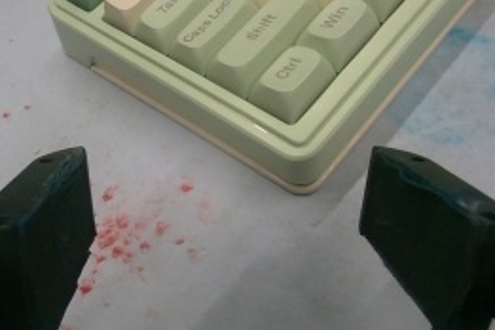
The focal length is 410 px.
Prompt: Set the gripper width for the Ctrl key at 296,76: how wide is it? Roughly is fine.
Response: 0.02 metres

